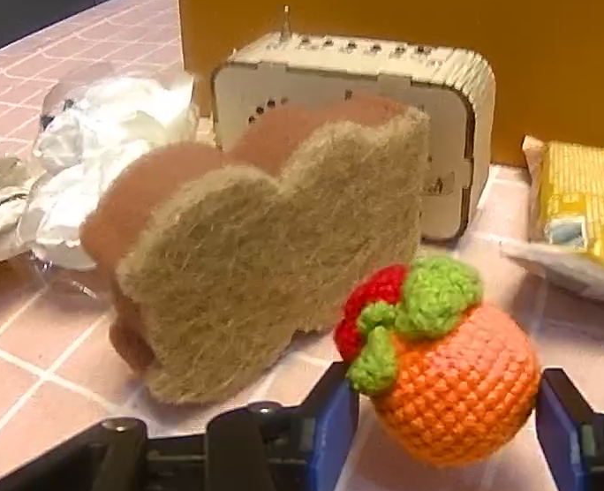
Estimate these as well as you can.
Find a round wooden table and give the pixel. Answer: Not in frame.
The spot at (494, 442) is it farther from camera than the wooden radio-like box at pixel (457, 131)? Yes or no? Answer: No.
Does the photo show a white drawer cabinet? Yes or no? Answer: No.
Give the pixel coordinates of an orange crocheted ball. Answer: (464, 384)
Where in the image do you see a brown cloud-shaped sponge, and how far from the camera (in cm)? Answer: (275, 257), 20 cm
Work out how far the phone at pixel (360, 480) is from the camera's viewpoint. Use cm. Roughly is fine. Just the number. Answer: Phone not found.
